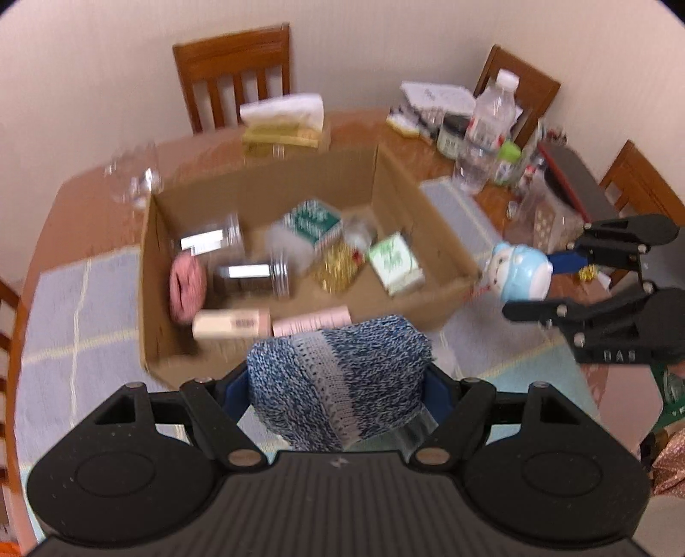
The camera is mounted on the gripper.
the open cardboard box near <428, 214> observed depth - 12 inches
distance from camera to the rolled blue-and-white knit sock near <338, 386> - 5 inches
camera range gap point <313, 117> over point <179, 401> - 14 inches
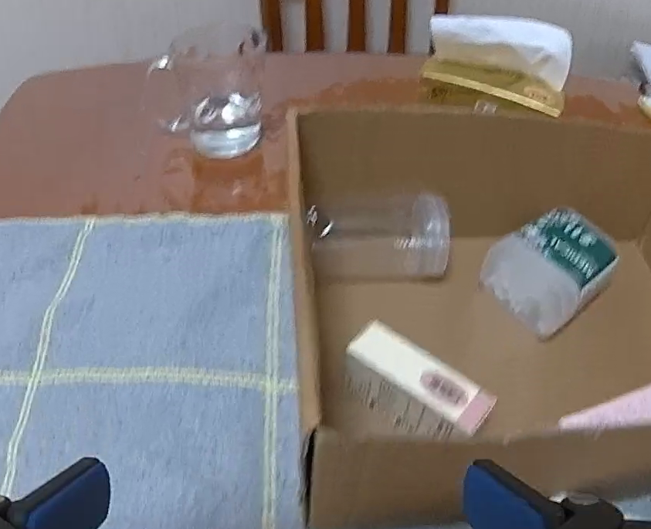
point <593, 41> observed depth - 45 inches
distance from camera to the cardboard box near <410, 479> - 8 inches
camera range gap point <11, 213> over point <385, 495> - 8 inches
